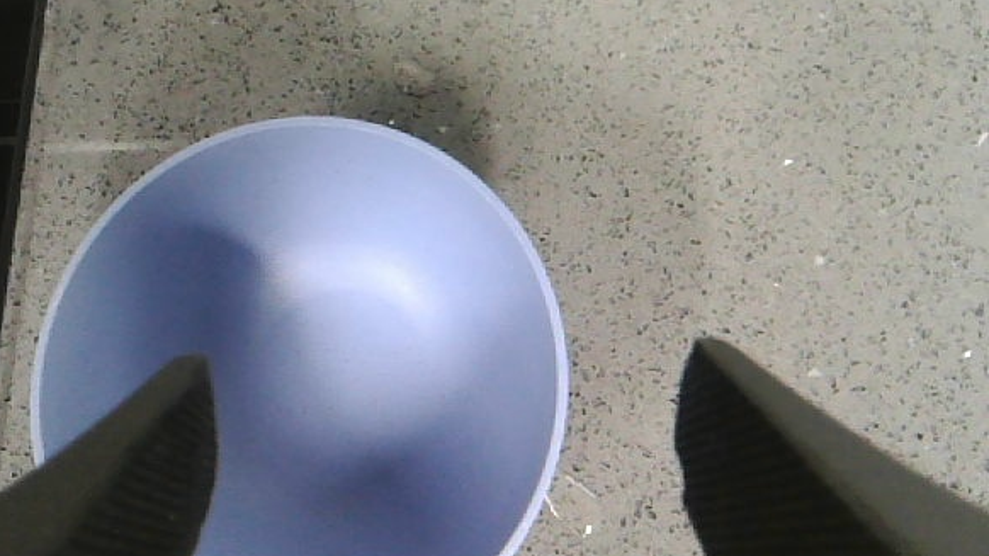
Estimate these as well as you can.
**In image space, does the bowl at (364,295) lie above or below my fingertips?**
above

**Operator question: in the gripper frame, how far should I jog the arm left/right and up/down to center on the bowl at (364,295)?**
30 mm to the left / 72 mm down

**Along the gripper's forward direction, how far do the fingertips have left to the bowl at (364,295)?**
~168 mm

